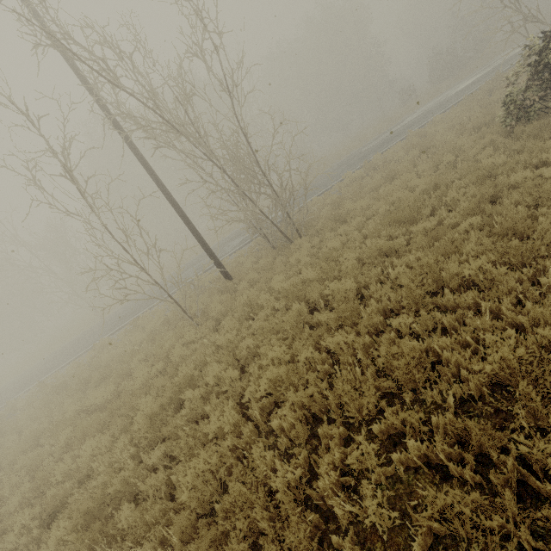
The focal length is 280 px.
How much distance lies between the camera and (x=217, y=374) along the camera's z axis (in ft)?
22.7

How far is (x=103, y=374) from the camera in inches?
421

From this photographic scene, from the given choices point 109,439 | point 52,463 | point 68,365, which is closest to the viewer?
point 109,439

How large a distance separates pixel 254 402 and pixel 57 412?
988 centimetres

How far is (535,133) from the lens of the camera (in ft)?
26.2

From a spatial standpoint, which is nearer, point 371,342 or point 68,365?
point 371,342

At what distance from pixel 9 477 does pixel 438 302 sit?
12.0 meters

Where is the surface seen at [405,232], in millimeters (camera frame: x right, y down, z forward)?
(3616, -1181, 7637)

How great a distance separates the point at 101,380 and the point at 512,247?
13.1 metres

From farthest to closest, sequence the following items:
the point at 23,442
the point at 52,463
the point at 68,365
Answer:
1. the point at 68,365
2. the point at 23,442
3. the point at 52,463

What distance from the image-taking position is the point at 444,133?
504 inches

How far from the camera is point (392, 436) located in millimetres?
3676

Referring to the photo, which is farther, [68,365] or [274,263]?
[68,365]

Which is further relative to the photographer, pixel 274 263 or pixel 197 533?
pixel 274 263

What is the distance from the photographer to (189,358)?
7941mm

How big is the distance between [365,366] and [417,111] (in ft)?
87.6

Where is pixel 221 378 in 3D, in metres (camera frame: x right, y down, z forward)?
(-1.25, 2.38, 6.38)

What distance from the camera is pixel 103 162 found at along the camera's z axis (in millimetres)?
31875

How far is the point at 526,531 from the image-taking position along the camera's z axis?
222 centimetres
